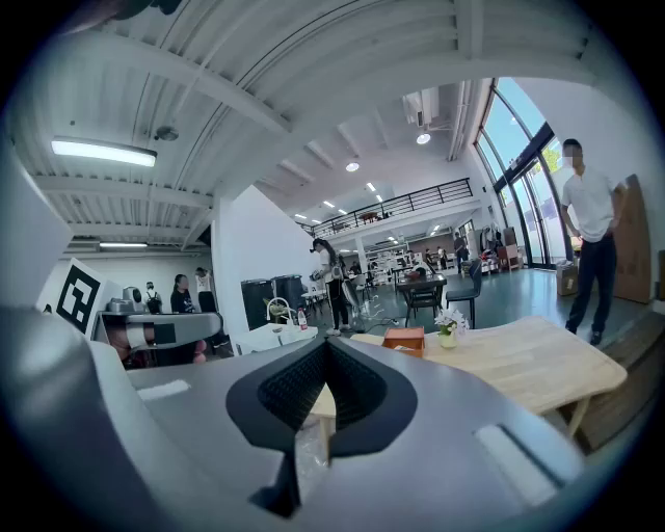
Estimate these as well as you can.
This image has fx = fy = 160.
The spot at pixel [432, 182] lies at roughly 536 cm from the camera.
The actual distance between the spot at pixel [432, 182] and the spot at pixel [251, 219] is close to 665 cm.
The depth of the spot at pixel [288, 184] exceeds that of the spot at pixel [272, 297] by 500 cm.
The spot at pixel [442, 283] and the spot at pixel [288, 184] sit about 834 cm from each other.
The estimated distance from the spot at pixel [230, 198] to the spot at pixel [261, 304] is 180 cm.
